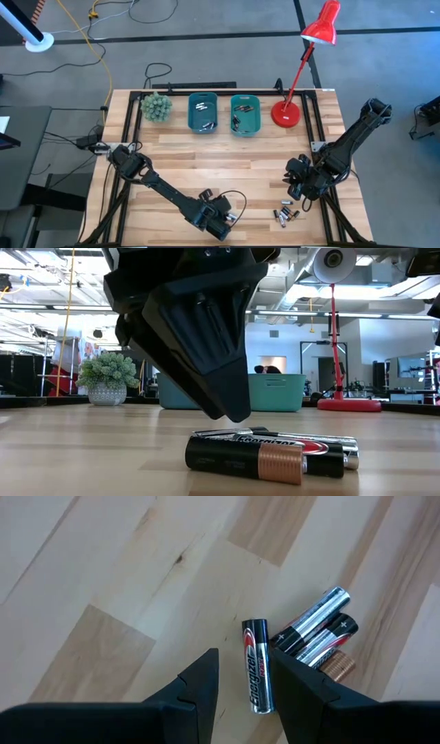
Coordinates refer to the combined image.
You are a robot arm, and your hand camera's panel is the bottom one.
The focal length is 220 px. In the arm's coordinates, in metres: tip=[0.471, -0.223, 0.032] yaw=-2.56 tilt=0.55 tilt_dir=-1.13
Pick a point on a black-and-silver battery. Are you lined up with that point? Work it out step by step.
Black-and-silver battery: at (256, 665)
Spot straight below the gripper: (236, 662)
Offset right in the picture: about 0.008 m
Offset up in the picture: about -0.002 m
Picture right, in the arm's axes = (cos(yaw), sin(yaw)) = (cos(-2.56), sin(-2.56)) = (-0.836, -0.549)
Picture up, in the arm's axes = (-sin(yaw), cos(yaw)) = (0.549, -0.836)
Move = offset right * picture right + offset up * picture up = 0.008 * (-0.836, -0.549) + (-0.002) * (0.549, -0.836) = (-0.008, -0.003) m
Target = tip + move = (0.471, -0.223) + (-0.008, -0.003) = (0.463, -0.226) m
Distance to move = sqrt((-0.008)^2 + (-0.003)^2) = 0.009 m
Lined up (within 0.02 m)? 0.009 < 0.02, so yes
